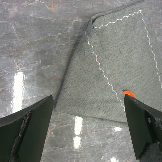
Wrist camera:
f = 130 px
Give me the range from the camera to the napkin near (115,64). [cm] Return JSON.
Answer: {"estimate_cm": 33.3}
how about the spot at pixel (70,142), is it farther than 21 cm from the camera
Return JSON.
Answer: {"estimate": true}
depth from camera for the spot at pixel (74,108)
[cm] Return JSON.
Answer: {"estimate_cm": 31.3}
Which of the spot at pixel (25,85) or the spot at pixel (123,30) is the shorter distance from the camera? Return JSON.
Answer: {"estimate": "spot at pixel (25,85)"}
